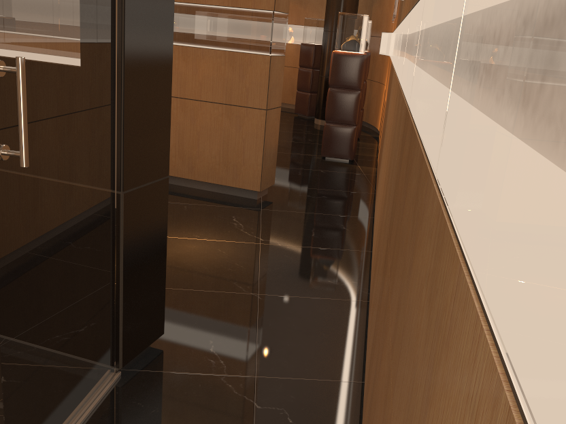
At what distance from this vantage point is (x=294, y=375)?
3.08m

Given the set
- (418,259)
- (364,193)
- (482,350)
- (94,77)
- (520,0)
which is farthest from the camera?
(364,193)

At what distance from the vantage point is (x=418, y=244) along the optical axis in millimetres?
1175

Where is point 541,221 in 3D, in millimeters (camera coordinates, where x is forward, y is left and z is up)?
(404, -175, -7)

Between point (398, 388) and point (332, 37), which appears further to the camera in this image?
point (332, 37)

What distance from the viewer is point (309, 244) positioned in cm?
505

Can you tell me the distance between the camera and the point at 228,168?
621 cm

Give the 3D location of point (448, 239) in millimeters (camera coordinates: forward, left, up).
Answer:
(780, -216, -36)

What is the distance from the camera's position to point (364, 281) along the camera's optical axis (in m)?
4.36

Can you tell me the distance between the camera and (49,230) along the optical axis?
7.04 ft

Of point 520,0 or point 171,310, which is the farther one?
point 171,310

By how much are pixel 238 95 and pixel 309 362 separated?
343 cm

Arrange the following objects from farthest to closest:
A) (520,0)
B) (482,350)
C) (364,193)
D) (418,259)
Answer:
(364,193), (418,259), (520,0), (482,350)

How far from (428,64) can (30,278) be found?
4.80ft

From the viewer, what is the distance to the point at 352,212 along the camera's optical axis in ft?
20.0

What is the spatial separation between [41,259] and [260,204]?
4.01m

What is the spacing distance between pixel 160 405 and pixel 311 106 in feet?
34.2

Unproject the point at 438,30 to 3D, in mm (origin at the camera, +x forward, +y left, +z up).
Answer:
(1408, -364, 425)

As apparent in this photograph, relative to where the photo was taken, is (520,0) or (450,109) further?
(450,109)

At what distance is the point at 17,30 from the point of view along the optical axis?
5.97ft

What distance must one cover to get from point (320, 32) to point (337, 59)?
440cm

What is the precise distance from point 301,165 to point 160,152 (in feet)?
17.2

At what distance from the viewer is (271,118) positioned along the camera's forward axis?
19.9 feet
